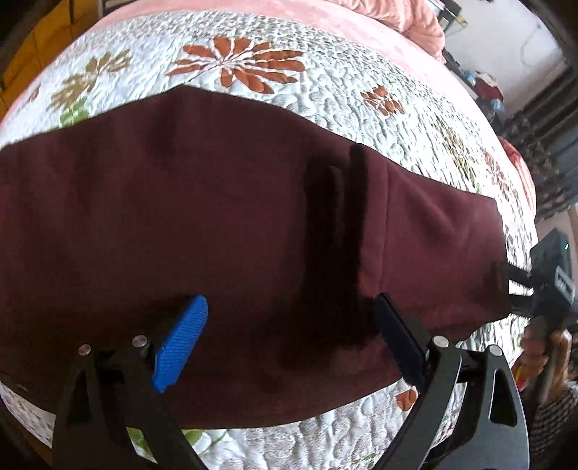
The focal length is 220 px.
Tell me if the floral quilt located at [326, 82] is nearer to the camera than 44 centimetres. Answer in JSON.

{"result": true}

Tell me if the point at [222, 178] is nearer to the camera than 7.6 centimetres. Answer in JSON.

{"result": false}

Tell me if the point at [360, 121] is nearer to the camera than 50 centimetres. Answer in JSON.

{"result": true}

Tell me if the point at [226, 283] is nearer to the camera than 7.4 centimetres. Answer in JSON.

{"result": false}

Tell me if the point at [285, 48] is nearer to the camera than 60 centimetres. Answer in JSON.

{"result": true}

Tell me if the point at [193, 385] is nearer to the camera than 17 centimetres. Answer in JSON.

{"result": true}

